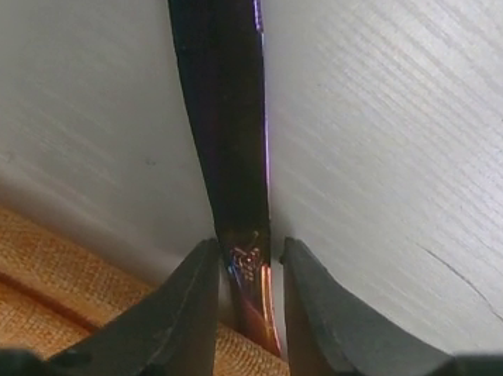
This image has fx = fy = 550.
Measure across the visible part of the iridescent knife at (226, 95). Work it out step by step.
Actual size ≈ 1.9 cm
Edges: (185, 101), (263, 90)
Apparent size = √((263 - 185)² + (101 - 90)²) = 79 px
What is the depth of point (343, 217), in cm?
15.5
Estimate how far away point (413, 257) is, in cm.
16.3
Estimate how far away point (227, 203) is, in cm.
14.8
